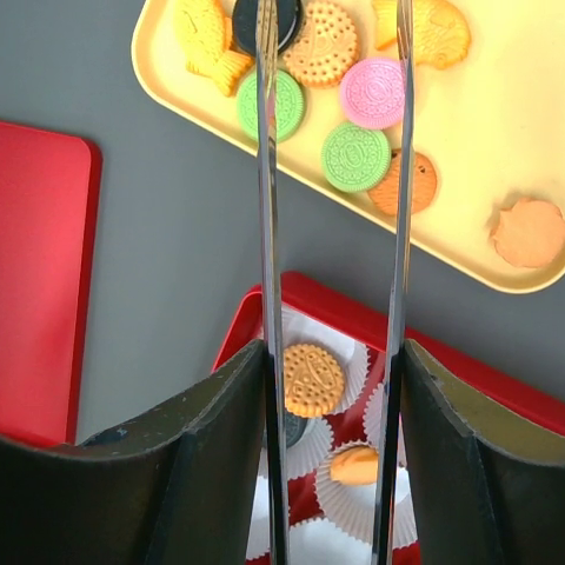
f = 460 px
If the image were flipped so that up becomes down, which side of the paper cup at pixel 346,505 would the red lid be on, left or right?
left
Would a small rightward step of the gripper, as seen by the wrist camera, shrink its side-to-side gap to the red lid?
no
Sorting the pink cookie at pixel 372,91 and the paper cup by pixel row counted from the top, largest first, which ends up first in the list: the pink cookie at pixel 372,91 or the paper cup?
the paper cup
